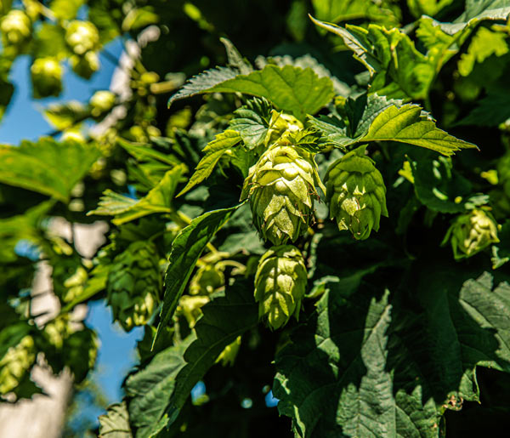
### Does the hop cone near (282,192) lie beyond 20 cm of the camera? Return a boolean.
True

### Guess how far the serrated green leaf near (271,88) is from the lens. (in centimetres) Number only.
30.3

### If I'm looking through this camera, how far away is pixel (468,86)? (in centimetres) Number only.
38.6

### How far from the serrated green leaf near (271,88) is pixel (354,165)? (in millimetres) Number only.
60

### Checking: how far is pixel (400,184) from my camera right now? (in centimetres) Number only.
33.5

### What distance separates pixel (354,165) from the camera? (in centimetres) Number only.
26.7

